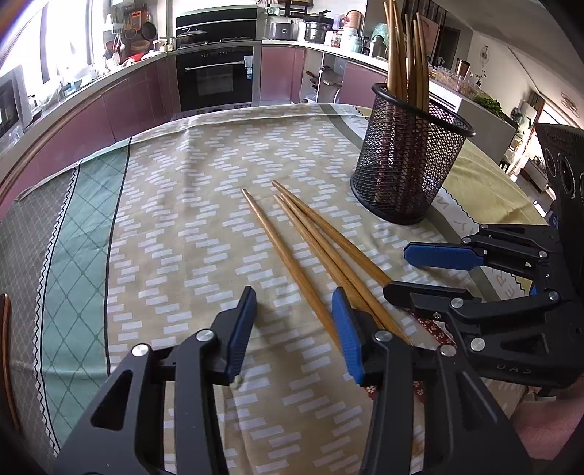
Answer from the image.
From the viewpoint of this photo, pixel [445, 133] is 0.11 m away.
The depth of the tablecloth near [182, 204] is 0.17 m.
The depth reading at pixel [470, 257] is 0.11 m.
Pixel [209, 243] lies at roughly 0.15 m from the camera.
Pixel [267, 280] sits 0.14 m from the camera.
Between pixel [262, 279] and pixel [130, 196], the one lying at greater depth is pixel [130, 196].
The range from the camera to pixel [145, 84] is 1.02 m.
